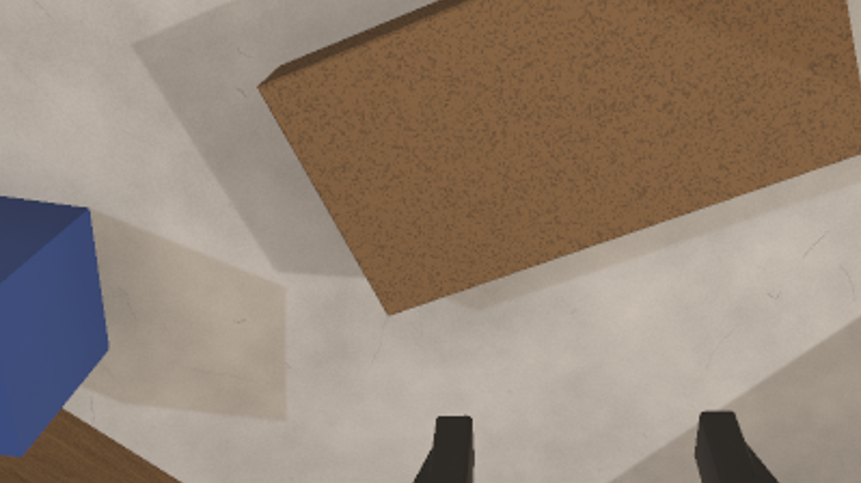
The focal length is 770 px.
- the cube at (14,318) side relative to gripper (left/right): Left.
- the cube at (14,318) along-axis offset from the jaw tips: 90 millimetres.
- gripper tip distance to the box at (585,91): 117 millimetres.
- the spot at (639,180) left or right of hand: Right.
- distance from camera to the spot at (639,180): 232 millimetres.
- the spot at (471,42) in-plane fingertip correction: Left 24 millimetres, up 41 millimetres.
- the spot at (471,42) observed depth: 211 millimetres.
